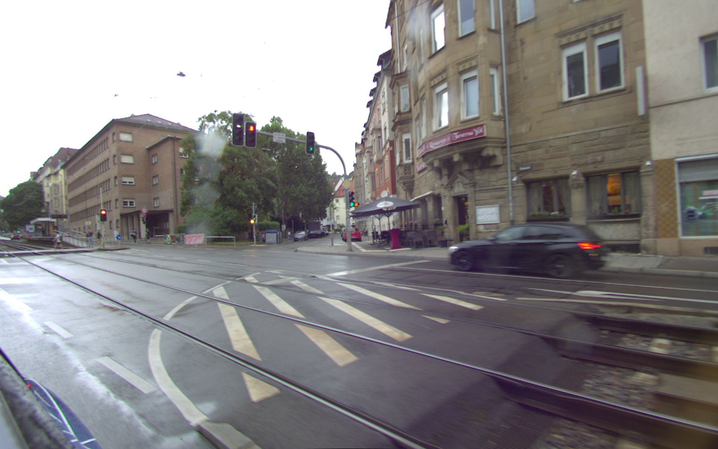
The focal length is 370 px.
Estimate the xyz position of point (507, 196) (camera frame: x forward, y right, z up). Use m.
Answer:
(15.58, 6.44, 1.09)

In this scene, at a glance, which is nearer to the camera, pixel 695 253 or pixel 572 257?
pixel 572 257

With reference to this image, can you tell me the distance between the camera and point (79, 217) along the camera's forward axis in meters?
79.2

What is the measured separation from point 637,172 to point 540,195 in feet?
10.4

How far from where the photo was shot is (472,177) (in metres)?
16.7

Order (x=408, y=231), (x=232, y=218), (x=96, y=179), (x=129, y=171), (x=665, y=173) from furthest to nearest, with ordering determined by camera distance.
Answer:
(x=96, y=179) → (x=129, y=171) → (x=232, y=218) → (x=408, y=231) → (x=665, y=173)

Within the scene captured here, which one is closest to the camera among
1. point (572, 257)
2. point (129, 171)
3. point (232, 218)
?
point (572, 257)

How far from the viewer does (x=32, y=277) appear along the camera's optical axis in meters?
12.9

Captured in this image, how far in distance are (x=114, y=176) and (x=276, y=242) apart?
3319cm

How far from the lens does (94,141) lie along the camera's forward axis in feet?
214

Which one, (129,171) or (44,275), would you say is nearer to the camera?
(44,275)

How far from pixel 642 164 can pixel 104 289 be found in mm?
16839

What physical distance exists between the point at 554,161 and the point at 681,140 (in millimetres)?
3676

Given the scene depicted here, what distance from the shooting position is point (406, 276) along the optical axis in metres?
10.8

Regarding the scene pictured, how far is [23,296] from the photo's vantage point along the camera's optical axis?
9.03 metres

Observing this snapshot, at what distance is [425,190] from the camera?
22.5 m

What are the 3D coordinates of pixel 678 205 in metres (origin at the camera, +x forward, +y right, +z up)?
(11.87, 10.33, 0.55)

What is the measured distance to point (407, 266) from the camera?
1319 cm

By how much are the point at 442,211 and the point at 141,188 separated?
2164 inches

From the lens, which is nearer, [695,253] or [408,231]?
[695,253]

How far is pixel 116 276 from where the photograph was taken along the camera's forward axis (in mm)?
12464

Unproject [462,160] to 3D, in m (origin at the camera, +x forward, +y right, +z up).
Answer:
(16.45, 4.79, 2.68)

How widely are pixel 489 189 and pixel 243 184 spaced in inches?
1267
